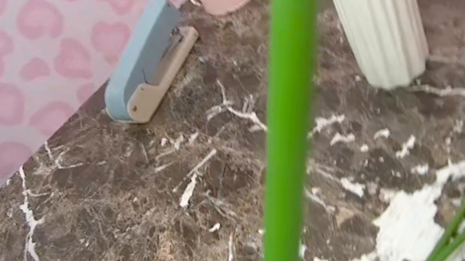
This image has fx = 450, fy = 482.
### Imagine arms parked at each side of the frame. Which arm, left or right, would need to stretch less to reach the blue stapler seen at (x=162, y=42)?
left

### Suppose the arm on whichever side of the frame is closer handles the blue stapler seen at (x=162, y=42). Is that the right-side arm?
no

